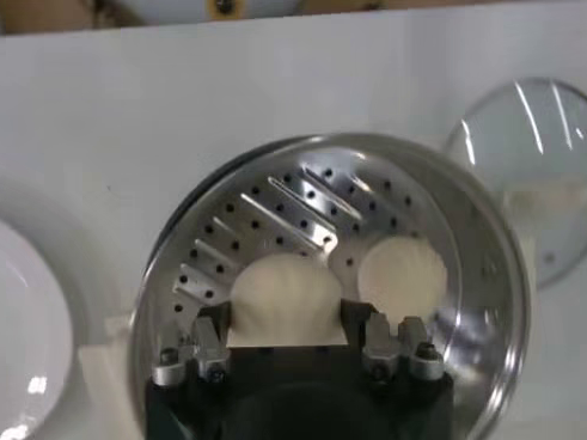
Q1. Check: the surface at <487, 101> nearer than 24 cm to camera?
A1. No.

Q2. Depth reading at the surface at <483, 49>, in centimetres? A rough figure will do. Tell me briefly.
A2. The depth is 50 cm.

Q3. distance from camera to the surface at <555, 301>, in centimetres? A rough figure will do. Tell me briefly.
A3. Roughly 60 cm from the viewpoint.

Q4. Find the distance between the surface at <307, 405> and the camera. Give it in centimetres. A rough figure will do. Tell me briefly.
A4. 13 cm from the camera.

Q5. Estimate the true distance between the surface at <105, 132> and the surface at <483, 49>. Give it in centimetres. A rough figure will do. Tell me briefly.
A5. I get 46 cm.

